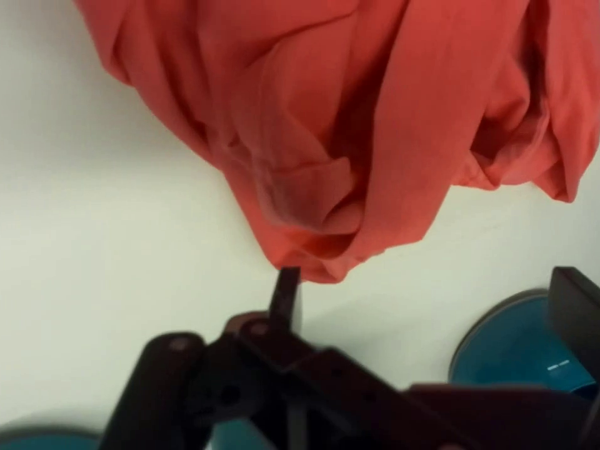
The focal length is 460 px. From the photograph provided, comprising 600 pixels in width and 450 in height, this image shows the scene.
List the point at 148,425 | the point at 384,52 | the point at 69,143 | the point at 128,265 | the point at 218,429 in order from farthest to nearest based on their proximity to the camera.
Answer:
the point at 218,429, the point at 128,265, the point at 69,143, the point at 384,52, the point at 148,425

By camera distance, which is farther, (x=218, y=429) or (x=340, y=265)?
(x=218, y=429)

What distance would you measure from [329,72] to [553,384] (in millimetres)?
272

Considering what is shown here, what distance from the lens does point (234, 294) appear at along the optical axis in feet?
0.873

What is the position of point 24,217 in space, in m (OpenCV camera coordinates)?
(-0.124, -0.004, 0.216)

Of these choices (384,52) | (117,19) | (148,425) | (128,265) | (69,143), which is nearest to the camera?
(148,425)

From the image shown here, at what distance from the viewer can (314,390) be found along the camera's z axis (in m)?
0.087

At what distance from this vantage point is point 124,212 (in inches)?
8.96

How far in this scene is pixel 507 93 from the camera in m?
0.232

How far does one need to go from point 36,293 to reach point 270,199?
139 millimetres

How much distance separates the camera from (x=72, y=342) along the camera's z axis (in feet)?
0.826

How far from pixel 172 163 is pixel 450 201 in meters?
0.167

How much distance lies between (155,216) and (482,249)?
0.213 meters

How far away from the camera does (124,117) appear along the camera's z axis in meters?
0.208

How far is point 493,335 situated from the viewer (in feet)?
1.097

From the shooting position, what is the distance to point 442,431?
7.2 centimetres

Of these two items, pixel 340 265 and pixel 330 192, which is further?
pixel 340 265

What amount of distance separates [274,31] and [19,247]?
0.514 ft

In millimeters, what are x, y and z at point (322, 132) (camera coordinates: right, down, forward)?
(9, -36, 180)

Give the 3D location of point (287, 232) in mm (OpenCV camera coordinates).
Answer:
(-5, 3, 215)

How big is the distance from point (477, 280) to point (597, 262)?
0.120m

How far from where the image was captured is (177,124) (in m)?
0.193

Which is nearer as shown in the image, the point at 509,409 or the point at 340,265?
the point at 509,409
